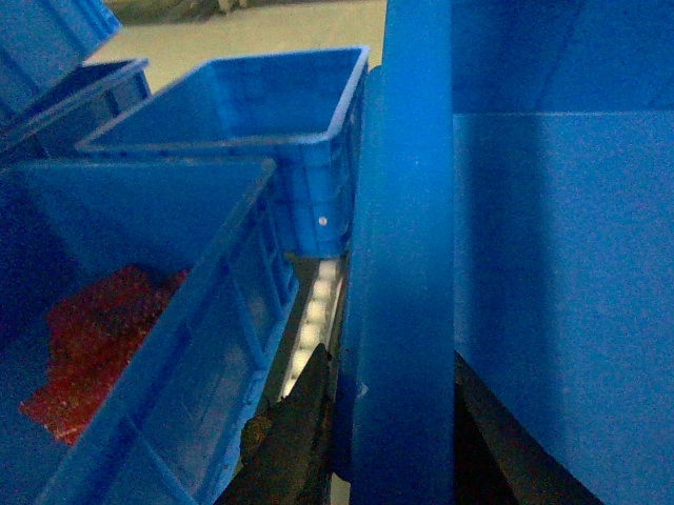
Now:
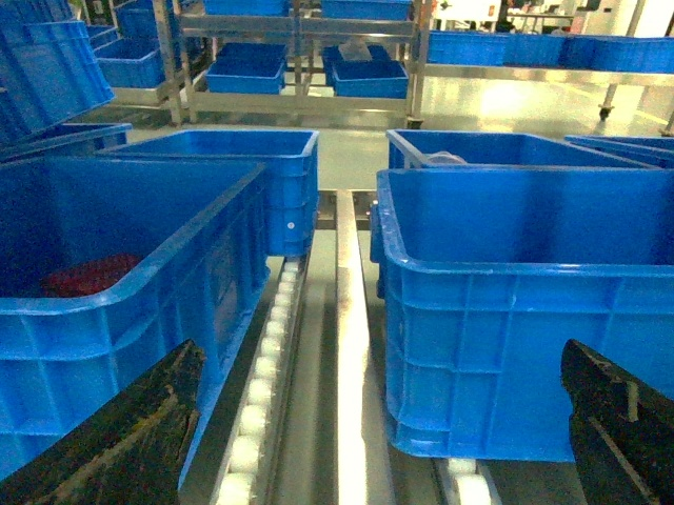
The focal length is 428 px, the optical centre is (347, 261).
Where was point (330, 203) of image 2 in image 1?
hidden
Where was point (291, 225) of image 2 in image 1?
[323, 221]
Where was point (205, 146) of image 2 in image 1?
[232, 80]
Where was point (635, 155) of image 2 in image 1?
out of view
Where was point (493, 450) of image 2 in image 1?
out of view
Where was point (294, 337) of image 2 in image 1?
hidden
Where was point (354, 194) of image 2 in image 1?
hidden
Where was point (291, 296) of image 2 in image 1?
[323, 326]
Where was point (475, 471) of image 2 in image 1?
out of view
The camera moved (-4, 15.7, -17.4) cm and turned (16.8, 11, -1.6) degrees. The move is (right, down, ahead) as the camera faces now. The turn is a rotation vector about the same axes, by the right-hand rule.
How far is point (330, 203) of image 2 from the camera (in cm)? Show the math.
Match in image 1: hidden, so can't triangulate
Depth by eye ≈ 105.9 cm
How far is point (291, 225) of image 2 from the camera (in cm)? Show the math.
Match in image 1: (323, 221)
Lens distortion: small
Corrected for the turn = (323, 221) rotated by (-16.8, -11, 1.6) degrees = (236, 347)
Parallax in y = 347 - 225 = 122 px
Pixels from centre = 347 - 261 = 86 px
Depth = (focal length × move down - pixels from centre × move ahead) / parallax = (428 × 15.7 - 86 × (-17.4)) / 122 = (6719.6 - (-1496.4)) / 122 = 8216 / 122 = 67.3 cm
